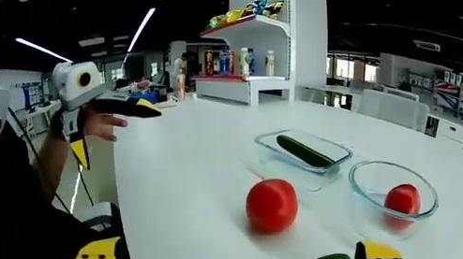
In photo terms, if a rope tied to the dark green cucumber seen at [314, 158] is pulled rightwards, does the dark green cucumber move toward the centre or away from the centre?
Away from the centre.
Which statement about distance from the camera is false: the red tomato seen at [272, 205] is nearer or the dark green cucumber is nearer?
The dark green cucumber is nearer.
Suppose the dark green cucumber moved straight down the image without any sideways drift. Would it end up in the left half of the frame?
No.
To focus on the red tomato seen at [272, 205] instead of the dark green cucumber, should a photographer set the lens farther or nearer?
Nearer.
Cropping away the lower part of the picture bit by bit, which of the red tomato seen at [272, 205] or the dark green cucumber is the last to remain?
The dark green cucumber.
